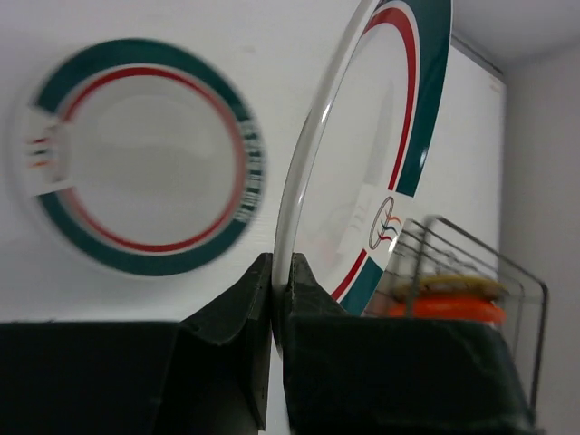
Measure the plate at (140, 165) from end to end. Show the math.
Real span ≈ 20.1 cm
Edges: (73, 247), (207, 64)
Span in pixels = √((207 − 73)² + (247 − 64)²) = 227 px
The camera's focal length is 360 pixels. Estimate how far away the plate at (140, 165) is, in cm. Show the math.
Distance from the camera = focal length × real span / span in pixels = 360 × 20.1 / 227 = 31.9 cm
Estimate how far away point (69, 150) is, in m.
0.27
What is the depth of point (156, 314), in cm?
31.1
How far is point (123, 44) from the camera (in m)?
0.29
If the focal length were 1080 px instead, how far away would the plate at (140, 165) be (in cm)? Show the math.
Distance from the camera = focal length × real span / span in pixels = 1080 × 20.1 / 227 = 95.6 cm
